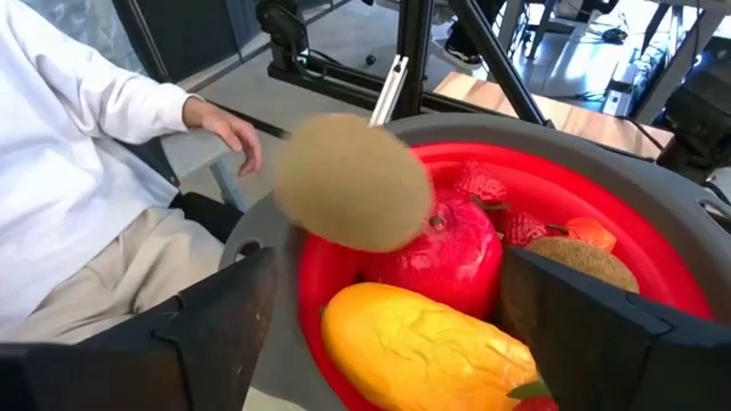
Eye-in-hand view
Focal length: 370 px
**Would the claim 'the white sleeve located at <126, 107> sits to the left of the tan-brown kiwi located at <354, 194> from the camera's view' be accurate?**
yes

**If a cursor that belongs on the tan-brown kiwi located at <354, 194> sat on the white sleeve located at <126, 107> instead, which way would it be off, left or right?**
left

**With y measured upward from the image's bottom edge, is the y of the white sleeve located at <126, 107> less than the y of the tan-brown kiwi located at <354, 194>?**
no

